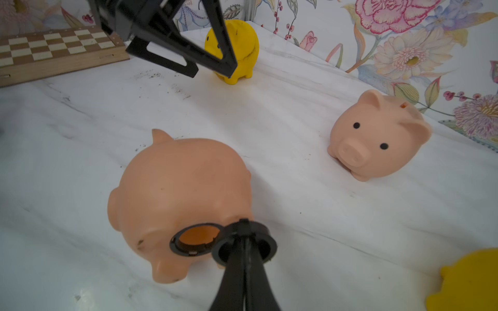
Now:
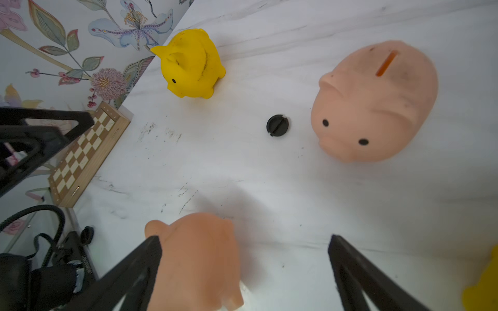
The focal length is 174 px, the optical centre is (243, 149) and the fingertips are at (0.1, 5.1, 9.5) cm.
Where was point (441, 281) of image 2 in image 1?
[410, 286]
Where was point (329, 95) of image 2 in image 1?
[365, 106]
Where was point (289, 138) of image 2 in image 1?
[298, 142]
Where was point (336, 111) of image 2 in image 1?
[370, 118]
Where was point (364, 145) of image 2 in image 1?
[383, 149]
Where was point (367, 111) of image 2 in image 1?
[394, 123]
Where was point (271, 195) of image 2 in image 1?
[276, 179]
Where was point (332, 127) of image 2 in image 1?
[362, 129]
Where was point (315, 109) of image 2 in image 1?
[346, 116]
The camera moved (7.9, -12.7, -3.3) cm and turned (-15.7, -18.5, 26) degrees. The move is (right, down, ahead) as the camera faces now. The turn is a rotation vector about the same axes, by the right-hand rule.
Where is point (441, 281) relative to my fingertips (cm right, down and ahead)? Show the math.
Same point in image 1: (410, 286)
Lens distortion: small
Without the rotation = (410, 286) rotated by (15.7, 18.5, -26) degrees = (592, 145)
Shift in x = 592 - 441 = 151 px
Pixels from centre = 592 - 243 = 349 px
Depth = (focal length · move right - pixels from centre · move ahead) / shift = (174 · 7.9 - 349 · (-3.3)) / 151 = (1374.6 - (-1151.7)) / 151 = 2526.3 / 151 = 16.7 cm
Right of the camera ≈ 19.0 cm
Down from the camera ≈ 11.9 cm
Offset = (right, down, depth) - fingertips = (19.0, 11.9, 16.7) - (0.1, 5.1, 9.5) = (18.9, 6.8, 7.2) cm
Between the fingers? no
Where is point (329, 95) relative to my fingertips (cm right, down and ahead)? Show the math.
Same point in image 1: (365, 106)
Lens distortion: small
Without the rotation = (365, 106) rotated by (15.7, 18.5, -26) degrees = (448, -81)
Shift in y = -81 - 95 = -176 px
Pixels from centre = -81 - 149 = -230 px
Depth = (focal length · move down - pixels from centre · move ahead) / shift = (174 · (-12.7) - (-230) · (-3.3)) / (-176) = (-2209.8 - 759) / (-176) = -2968.8 / (-176) = 16.9 cm
Right of the camera ≈ 8.4 cm
Down from the camera ≈ -4.8 cm
Offset = (right, down, depth) - fingertips = (8.4, -4.8, 16.9) - (0.1, 5.1, 9.5) = (8.3, -9.9, 7.4) cm
Between the fingers? no
